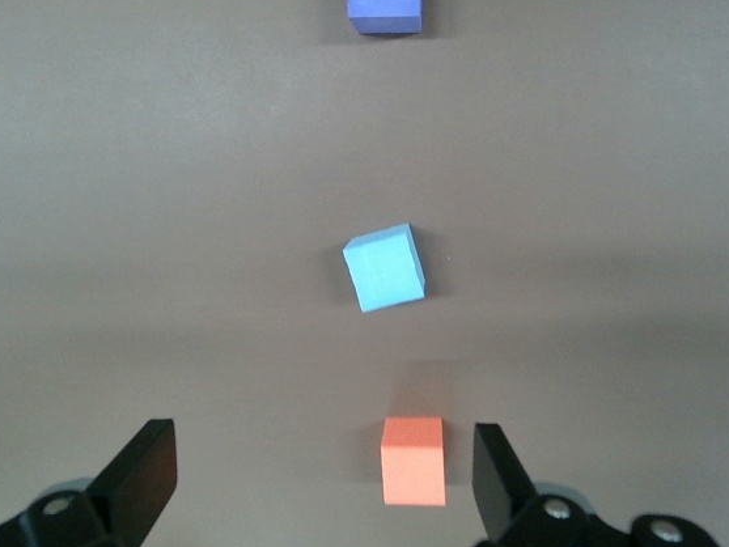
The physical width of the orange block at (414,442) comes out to 2.4 in.
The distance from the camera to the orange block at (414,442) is 19.9 in.
